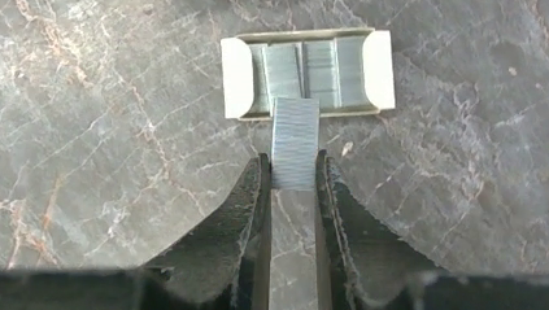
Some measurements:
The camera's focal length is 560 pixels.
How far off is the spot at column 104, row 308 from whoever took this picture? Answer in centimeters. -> Depth: 3.4cm.
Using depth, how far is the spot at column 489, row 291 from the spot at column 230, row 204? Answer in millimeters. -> They're about 79mm apart.
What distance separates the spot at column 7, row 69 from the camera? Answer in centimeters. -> That's 22.2cm.
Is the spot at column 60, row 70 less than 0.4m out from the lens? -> yes
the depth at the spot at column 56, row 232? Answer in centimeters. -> Its depth is about 22.5cm.
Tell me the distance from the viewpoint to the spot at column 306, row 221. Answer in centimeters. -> Estimated at 22.4cm.
